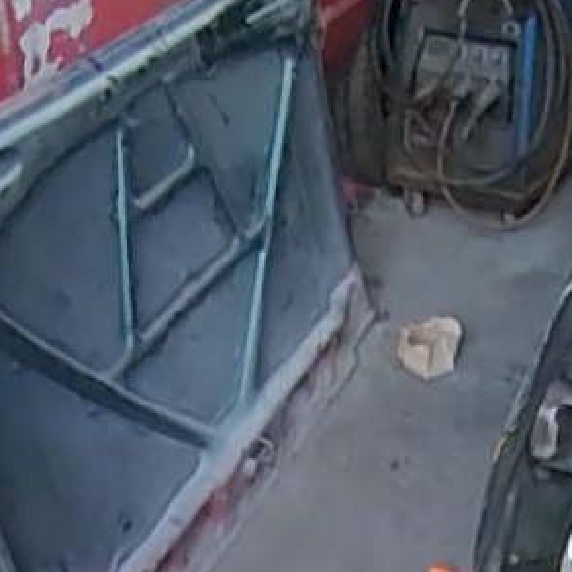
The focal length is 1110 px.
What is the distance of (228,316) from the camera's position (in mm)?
2053

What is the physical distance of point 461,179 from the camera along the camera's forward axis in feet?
9.452

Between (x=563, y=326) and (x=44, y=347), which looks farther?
(x=44, y=347)

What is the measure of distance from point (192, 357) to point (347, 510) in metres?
0.413

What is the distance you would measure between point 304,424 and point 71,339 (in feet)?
2.409

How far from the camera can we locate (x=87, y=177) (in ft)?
5.383

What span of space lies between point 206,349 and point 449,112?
117.3cm

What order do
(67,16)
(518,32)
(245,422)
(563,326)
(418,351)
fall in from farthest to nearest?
(518,32)
(418,351)
(245,422)
(67,16)
(563,326)

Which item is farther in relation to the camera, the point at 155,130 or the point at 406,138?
the point at 406,138

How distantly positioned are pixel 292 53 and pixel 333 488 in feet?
2.761

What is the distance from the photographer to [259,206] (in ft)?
6.880

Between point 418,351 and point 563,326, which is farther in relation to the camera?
point 418,351

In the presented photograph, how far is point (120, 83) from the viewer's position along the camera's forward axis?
5.487 feet

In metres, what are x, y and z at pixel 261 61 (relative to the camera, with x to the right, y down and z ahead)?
(-0.047, -0.426, 2.098)

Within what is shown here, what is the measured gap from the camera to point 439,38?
2761 mm

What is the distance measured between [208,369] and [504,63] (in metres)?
1.255

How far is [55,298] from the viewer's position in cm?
157.4

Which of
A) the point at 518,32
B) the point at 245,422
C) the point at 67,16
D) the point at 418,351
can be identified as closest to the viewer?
the point at 67,16

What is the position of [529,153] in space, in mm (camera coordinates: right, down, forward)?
(585, -321, 2730)

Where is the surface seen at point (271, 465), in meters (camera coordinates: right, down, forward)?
(-0.030, 0.339, 2.136)

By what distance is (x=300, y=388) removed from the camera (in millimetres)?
2236

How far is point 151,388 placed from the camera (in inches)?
72.24

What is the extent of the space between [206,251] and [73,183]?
426 mm
